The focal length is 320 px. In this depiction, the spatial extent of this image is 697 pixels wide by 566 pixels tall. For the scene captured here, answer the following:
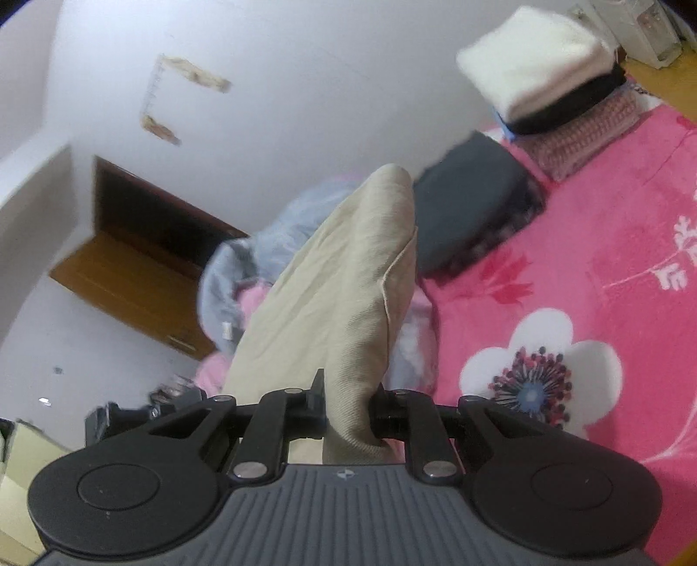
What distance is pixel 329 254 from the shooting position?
18.5 centimetres

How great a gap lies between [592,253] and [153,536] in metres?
0.491

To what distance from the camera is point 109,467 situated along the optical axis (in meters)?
0.045

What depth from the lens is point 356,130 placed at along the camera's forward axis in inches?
53.51

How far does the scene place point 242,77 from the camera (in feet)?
3.861

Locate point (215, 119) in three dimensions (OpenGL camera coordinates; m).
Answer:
(-0.640, 0.898, -1.354)

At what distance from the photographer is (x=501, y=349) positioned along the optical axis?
1.412ft

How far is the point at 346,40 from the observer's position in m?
1.020

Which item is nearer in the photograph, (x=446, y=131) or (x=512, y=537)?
(x=512, y=537)

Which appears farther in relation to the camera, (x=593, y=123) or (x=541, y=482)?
(x=593, y=123)

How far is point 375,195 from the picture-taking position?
16.0 cm

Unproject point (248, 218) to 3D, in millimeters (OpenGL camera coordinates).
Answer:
(-573, 489, -1860)

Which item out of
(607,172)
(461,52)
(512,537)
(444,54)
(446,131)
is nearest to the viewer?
(512,537)

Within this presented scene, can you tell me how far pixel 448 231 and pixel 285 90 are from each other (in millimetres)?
1152

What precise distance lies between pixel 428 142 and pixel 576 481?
155.9 cm

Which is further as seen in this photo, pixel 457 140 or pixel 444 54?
pixel 457 140

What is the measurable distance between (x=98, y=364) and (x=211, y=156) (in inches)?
62.28

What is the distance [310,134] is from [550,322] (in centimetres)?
137.7

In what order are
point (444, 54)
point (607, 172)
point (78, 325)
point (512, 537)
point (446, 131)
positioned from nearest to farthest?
point (512, 537) < point (607, 172) < point (444, 54) < point (446, 131) < point (78, 325)

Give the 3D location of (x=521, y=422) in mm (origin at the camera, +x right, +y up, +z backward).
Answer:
(46, -32, -71)

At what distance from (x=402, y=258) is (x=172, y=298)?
2404 mm

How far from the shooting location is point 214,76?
116.8 centimetres

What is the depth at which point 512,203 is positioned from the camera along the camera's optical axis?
1.557 feet
